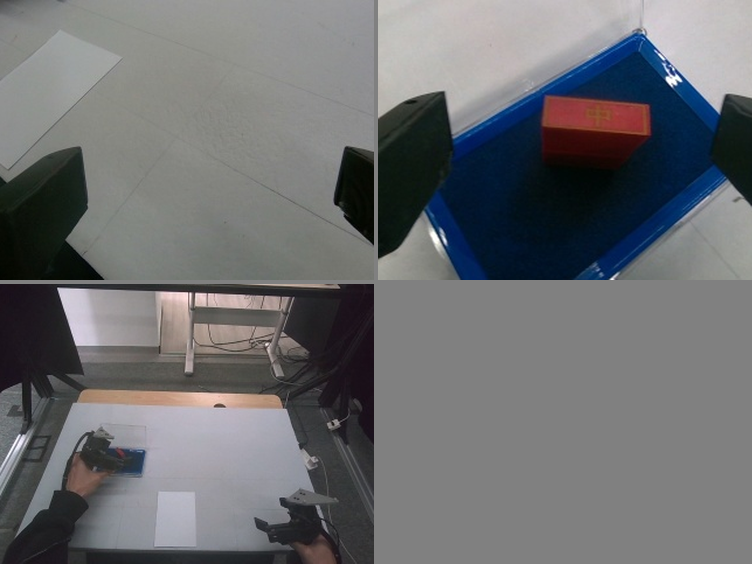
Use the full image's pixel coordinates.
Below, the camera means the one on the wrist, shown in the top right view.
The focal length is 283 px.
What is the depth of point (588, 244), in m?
0.11
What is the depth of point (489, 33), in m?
0.17
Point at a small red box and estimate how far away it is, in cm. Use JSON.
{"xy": [595, 130], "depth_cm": 8.5}
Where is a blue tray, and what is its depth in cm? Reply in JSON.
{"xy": [567, 85], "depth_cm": 13.4}
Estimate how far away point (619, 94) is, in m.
0.14
